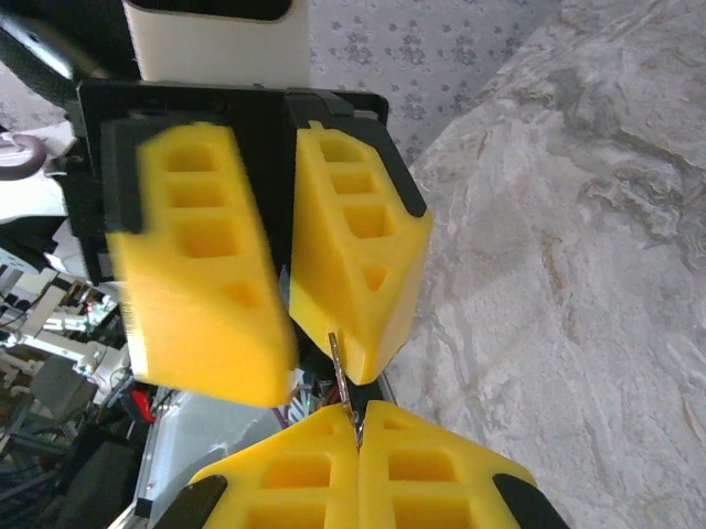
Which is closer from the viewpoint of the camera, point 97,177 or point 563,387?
point 97,177

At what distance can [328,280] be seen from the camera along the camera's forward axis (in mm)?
93

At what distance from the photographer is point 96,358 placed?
1244mm

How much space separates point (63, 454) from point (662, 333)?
3.743 meters

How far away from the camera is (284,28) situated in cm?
12.4

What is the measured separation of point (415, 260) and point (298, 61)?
0.266 feet

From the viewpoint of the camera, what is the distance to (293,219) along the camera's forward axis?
11.7cm

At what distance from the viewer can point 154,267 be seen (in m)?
0.073

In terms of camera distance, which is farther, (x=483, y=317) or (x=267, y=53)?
(x=483, y=317)

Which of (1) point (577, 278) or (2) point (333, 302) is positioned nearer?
(2) point (333, 302)

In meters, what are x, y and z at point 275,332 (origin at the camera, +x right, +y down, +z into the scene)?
(-0.013, 0.011, 0.070)

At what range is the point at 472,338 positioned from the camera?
40.5 cm

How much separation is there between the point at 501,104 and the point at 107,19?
0.528 meters

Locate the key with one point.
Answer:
(343, 380)

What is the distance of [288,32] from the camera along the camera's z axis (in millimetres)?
125

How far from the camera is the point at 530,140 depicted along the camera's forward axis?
49.5cm

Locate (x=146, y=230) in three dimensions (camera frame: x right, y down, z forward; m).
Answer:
(-0.037, -0.006, 0.077)

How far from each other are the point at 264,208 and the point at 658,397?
276 millimetres
